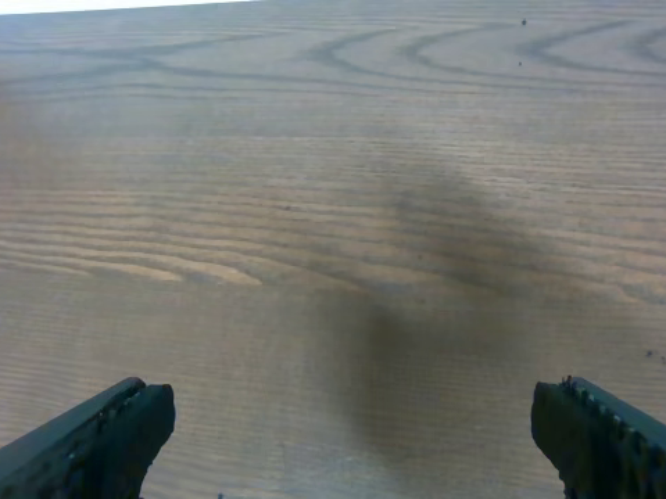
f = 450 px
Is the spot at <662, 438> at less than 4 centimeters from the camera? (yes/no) no
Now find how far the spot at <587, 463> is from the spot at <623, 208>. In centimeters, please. 28.5
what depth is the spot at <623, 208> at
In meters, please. 0.307
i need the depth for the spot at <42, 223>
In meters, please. 0.386
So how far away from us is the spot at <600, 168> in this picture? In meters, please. 0.328
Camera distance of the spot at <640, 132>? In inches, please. 13.3
